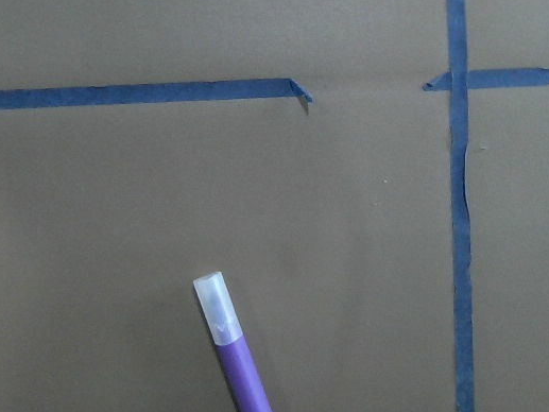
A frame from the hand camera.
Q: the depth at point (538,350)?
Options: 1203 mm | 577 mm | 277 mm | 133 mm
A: 277 mm
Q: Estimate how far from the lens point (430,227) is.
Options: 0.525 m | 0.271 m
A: 0.271 m
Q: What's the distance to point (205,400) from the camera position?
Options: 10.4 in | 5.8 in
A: 10.4 in
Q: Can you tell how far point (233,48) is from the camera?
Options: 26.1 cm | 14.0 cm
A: 26.1 cm
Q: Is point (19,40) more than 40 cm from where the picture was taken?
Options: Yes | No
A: No
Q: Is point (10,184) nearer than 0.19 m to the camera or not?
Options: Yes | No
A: No
